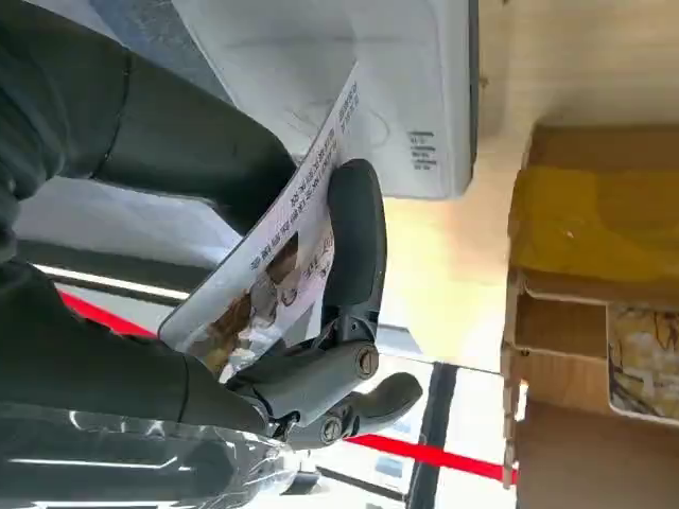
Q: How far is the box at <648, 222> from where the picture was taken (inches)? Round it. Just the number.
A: 6
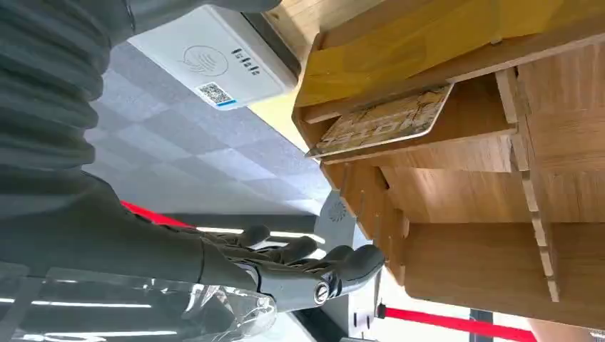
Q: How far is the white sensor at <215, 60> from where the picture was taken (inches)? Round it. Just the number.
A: 8
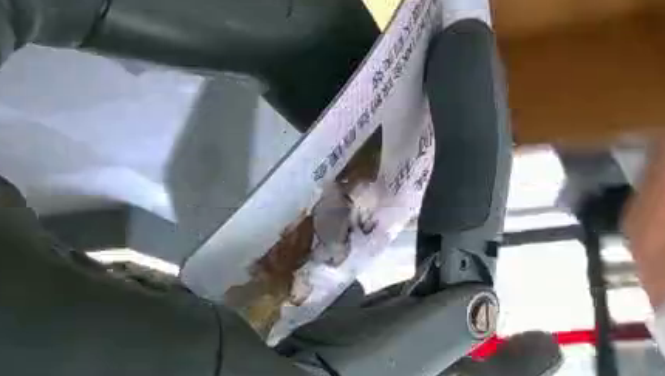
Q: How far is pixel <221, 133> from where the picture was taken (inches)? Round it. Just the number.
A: 53
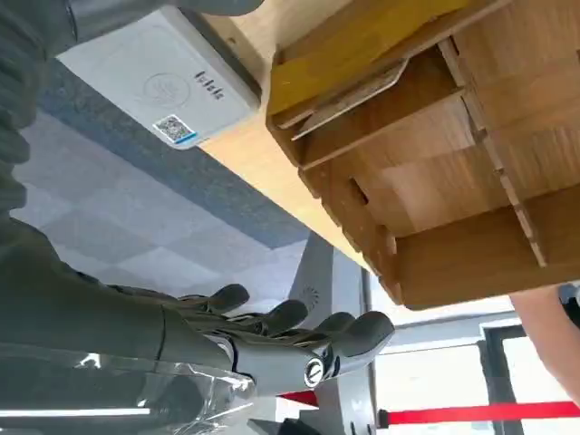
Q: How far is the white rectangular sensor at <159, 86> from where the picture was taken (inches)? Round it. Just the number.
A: 10
